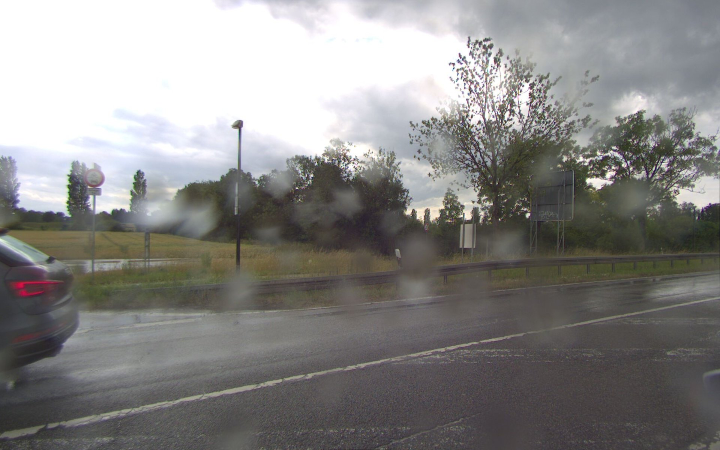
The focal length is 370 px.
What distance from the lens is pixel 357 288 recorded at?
9.20 meters

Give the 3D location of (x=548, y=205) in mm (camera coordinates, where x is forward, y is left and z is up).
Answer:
(21547, -10851, 1255)

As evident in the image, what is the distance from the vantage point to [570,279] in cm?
1231

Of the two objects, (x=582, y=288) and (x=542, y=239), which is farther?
(x=542, y=239)

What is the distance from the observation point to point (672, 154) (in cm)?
2644

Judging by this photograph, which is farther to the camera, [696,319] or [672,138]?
[672,138]

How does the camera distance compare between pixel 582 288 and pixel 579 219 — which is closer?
pixel 582 288

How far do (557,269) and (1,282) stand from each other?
1473cm

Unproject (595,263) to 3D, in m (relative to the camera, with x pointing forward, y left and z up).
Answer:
(17.70, -11.14, -1.67)

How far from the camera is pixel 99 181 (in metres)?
12.1

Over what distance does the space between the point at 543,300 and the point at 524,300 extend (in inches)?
19.0

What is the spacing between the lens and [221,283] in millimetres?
8487

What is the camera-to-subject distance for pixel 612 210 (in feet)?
146

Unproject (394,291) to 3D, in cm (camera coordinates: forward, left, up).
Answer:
(917, -79, -152)

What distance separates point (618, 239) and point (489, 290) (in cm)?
4602

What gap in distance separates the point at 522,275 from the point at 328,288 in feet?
24.9

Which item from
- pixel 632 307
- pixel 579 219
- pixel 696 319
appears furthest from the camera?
pixel 579 219

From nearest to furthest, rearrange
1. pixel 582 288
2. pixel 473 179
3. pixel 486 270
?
pixel 582 288 < pixel 486 270 < pixel 473 179

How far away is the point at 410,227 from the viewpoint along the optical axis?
124ft

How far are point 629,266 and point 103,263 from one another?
19.9m

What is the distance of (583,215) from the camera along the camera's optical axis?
54871 millimetres

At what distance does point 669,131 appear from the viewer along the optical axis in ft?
82.5

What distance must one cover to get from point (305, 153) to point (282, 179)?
439 cm
